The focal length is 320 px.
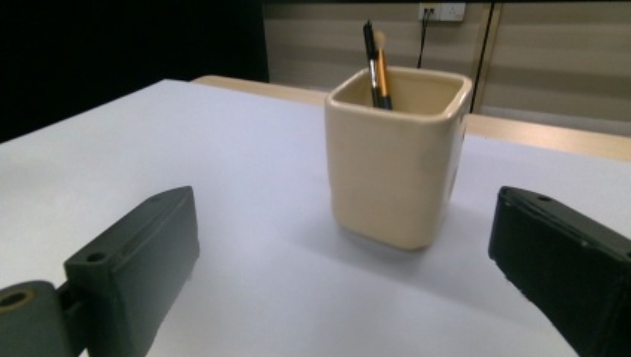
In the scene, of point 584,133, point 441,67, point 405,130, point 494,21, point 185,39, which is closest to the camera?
point 405,130

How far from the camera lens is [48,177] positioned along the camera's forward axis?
0.372 m

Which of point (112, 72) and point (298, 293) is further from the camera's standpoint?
point (112, 72)

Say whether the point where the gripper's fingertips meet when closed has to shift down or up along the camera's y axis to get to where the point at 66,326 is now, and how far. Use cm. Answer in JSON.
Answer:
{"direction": "down", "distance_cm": 1.8}

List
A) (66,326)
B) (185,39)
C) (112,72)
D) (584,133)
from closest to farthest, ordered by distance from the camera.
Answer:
(66,326), (584,133), (112,72), (185,39)

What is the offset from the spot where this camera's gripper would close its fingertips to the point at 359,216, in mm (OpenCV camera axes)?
(24, 22, 126)

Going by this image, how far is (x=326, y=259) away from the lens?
242mm

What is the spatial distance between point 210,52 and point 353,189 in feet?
3.687

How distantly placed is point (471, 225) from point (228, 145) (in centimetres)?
28.4

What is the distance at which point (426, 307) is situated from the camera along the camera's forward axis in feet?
0.669

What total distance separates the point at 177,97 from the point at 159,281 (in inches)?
21.75

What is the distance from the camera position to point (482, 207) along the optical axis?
0.274 meters

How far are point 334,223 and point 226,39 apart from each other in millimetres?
1145

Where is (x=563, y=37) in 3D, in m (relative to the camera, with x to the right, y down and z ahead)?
(0.872, -0.491, 1.127)

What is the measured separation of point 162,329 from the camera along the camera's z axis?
0.677 ft

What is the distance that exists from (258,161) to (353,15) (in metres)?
1.310

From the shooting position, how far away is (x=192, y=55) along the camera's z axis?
110.8 centimetres

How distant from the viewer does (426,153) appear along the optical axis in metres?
0.185

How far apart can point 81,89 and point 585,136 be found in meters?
1.068

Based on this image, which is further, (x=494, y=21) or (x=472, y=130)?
(x=494, y=21)

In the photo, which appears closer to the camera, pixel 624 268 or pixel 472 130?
pixel 624 268

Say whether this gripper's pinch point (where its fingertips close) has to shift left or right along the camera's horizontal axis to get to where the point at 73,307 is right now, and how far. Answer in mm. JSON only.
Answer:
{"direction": "left", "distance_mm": 51}

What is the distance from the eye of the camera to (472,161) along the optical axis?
33.1 cm

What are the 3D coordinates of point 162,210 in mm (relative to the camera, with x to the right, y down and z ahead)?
(-36, 8, 76)

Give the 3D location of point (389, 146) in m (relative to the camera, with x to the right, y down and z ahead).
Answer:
(0.044, -0.018, 0.191)

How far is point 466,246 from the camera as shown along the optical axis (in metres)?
0.241

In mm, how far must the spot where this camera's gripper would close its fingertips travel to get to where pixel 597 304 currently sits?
70
